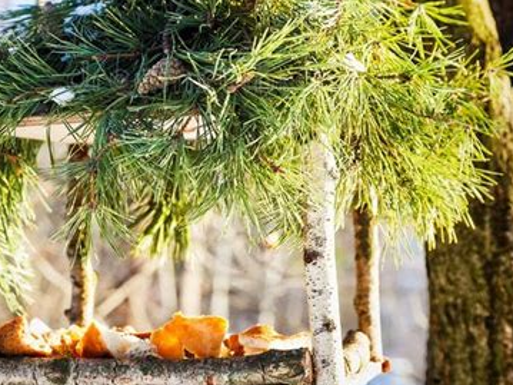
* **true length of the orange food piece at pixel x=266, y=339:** 6.3 centimetres.
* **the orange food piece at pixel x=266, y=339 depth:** 114.0 centimetres.
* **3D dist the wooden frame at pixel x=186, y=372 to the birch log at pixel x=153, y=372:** 2.4 centimetres.
